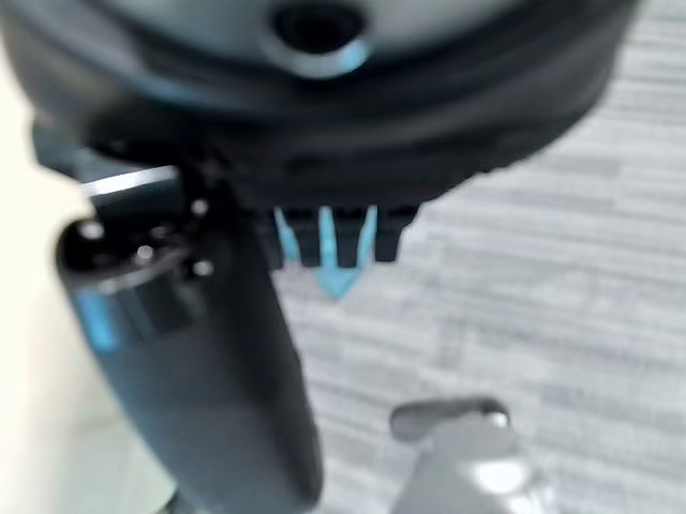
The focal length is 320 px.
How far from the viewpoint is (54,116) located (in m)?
0.05

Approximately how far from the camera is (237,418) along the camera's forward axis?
65 mm

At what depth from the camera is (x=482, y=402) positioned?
565mm

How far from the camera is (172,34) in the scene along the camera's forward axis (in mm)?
42

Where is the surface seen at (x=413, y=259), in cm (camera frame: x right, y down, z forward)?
(14.0, -1.7, 63.7)

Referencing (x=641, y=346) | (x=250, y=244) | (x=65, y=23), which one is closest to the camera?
(x=65, y=23)

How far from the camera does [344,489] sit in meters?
0.61

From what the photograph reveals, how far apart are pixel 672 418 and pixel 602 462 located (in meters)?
0.12

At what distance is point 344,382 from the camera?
63.9cm

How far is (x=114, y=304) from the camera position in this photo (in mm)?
50

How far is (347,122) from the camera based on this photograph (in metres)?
0.05

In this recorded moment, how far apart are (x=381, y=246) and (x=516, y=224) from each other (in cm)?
56.1

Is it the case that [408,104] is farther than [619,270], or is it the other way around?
[619,270]

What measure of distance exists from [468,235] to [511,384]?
0.28 meters

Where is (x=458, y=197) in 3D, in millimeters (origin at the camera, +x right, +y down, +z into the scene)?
(227, -139, 633)

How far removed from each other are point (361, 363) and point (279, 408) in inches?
23.12

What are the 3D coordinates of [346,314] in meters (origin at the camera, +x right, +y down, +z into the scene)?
(0.010, 0.094, 0.658)

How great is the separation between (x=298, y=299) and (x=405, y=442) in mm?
344

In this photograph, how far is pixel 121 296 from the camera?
0.162 feet

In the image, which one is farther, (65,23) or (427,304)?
(427,304)

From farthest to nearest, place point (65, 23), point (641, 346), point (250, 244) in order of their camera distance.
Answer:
point (641, 346) > point (250, 244) > point (65, 23)

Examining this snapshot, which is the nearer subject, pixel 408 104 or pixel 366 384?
pixel 408 104

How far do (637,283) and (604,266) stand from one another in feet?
0.18
